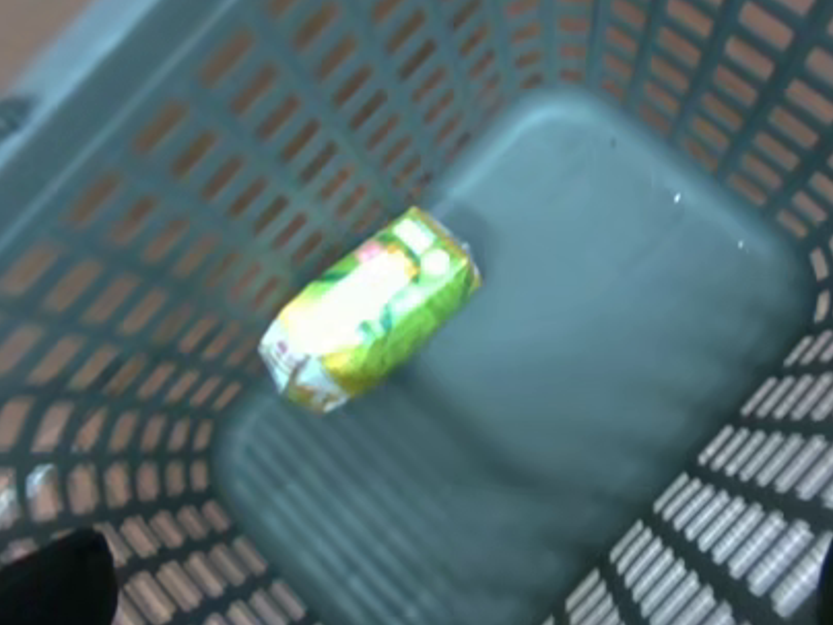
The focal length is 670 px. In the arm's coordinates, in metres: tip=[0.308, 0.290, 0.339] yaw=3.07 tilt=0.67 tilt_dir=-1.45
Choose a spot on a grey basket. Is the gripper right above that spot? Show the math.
Grey basket: at (570, 533)
Where the gripper would land: (531, 490)
Error right in the picture ≈ 0.024 m
Error up in the picture ≈ -0.024 m
Picture right, in the arm's axes = (cos(yaw), sin(yaw)) = (cos(3.07), sin(3.07)) = (-0.997, 0.072)
Picture up, in the arm's axes = (-sin(yaw), cos(yaw)) = (-0.072, -0.997)
Move = error right × picture right + error up × picture up = 0.024 × (-0.997, 0.072) + (-0.024) × (-0.072, -0.997) = (-0.022, 0.026) m
New position = tip + move = (0.308, 0.290) + (-0.022, 0.026) = (0.286, 0.316) m
Distance to move = √((-0.022)² + 0.026²) = 0.034 m
Lined up (within 0.02 m)? 0.034 ≥ 0.02, so no
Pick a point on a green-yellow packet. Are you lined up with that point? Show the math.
Green-yellow packet: at (363, 316)
Where the gripper would land: (531, 490)
Error right in the picture ≈ -0.093 m
Error up in the picture ≈ 0.099 m
Picture right, in the arm's axes = (cos(yaw), sin(yaw)) = (cos(3.07), sin(3.07)) = (-0.997, 0.072)
Picture up, in the arm's axes = (-sin(yaw), cos(yaw)) = (-0.072, -0.997)
Move = error right × picture right + error up × picture up = -0.093 × (-0.997, 0.072) + 0.099 × (-0.072, -0.997) = (0.086, -0.105) m
New position = tip + move = (0.308, 0.290) + (0.086, -0.105) = (0.394, 0.185) m
Distance to move = √(0.086² + (-0.105)²) = 0.136 m
Lined up (within 0.02 m)? 0.136 ≥ 0.02, so no
